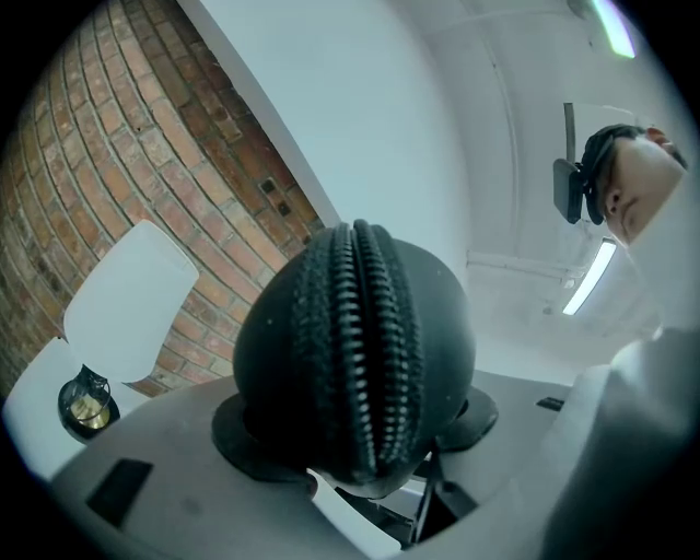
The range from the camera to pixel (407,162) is 57 centimetres.
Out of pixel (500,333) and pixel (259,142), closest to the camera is pixel (259,142).
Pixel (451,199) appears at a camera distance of 103 centimetres.
